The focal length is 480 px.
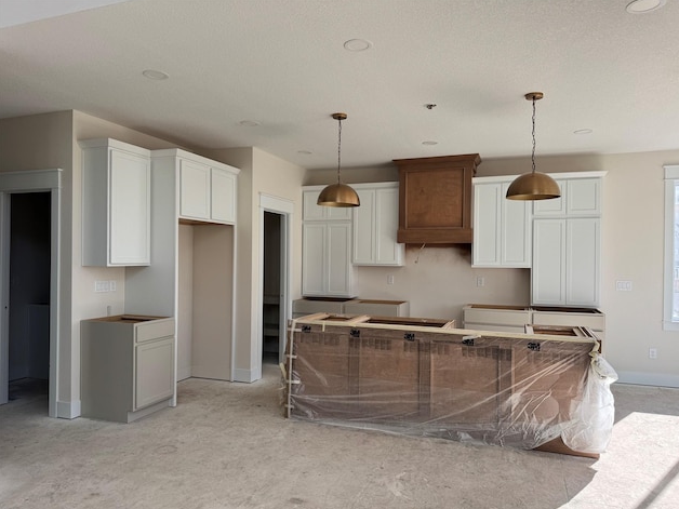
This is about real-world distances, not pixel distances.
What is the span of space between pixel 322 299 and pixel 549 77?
4151 mm

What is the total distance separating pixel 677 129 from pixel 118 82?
4.97 meters

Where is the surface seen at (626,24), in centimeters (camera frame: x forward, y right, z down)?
(259, 154, -124)

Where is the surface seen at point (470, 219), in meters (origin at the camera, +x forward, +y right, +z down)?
(5.85, 1.60, -0.42)

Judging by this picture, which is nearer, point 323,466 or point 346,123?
point 323,466

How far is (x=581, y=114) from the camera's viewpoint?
4.17m

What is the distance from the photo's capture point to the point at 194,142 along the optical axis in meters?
5.37

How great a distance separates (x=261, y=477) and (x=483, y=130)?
3.65 meters

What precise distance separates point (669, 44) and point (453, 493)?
9.71 feet

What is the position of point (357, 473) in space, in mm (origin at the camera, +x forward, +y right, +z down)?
(3204, 119, 1462)

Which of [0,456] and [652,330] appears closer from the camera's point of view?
[0,456]

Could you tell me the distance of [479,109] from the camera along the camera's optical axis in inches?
160

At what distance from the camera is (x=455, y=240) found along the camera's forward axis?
592 cm

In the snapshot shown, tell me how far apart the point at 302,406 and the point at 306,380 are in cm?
23

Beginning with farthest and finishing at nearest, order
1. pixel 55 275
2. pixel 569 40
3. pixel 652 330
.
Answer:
pixel 652 330
pixel 55 275
pixel 569 40

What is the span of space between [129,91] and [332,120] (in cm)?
172

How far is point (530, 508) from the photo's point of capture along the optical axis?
2760mm

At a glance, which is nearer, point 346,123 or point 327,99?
point 327,99

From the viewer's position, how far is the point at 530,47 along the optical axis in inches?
113

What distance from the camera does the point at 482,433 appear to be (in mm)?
3727

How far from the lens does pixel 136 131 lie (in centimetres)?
490

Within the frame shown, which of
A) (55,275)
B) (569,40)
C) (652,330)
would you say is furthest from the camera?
(652,330)

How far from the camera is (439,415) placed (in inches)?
151
